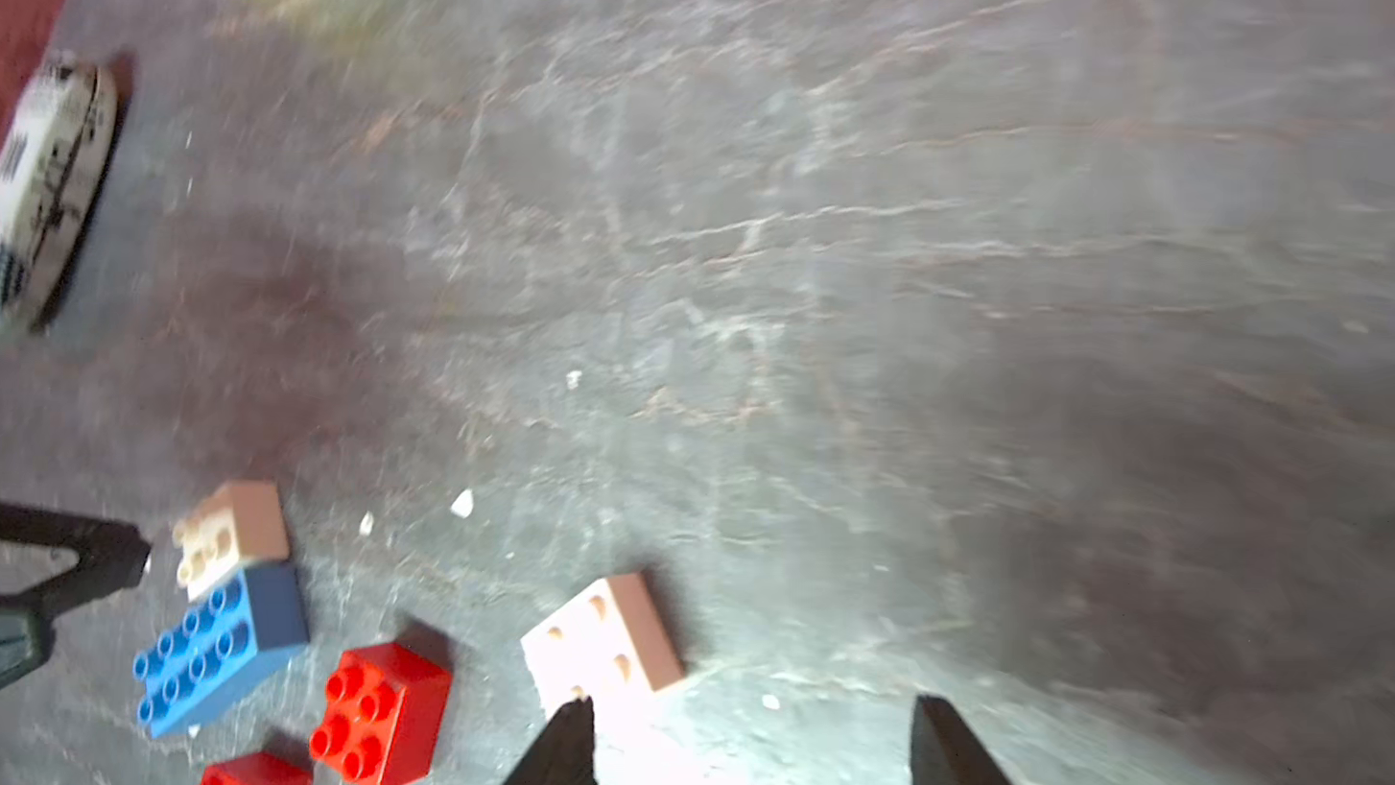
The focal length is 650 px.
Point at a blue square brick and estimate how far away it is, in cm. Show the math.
Position in the image: (239, 636)
Opposite edges: (189, 611), (249, 690)
Span in the image = √((249 - 189)² + (690 - 611)²) = 99 px
Physical span ≈ 3.5 cm
Distance from the camera = focal length · physical span / span in the image = 650 · 3.5 / 99 = 23.0 cm
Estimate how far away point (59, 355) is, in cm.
36.9
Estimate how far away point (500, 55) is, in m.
0.267
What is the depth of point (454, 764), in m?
0.213
